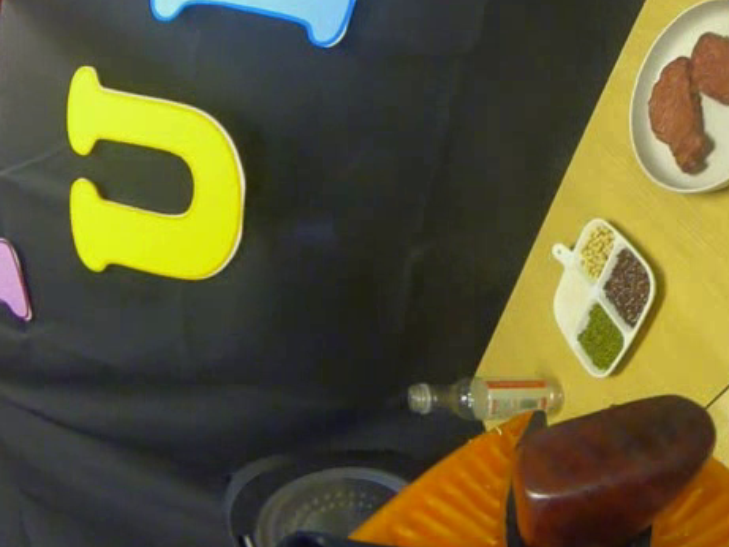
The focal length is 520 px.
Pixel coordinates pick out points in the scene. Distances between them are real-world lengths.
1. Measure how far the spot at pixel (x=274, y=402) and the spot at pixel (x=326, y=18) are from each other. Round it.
It's about 77 centimetres.
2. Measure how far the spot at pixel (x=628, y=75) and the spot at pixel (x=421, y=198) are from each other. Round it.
It's about 35 centimetres.
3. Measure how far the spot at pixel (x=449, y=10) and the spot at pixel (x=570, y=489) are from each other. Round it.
It's about 66 centimetres.
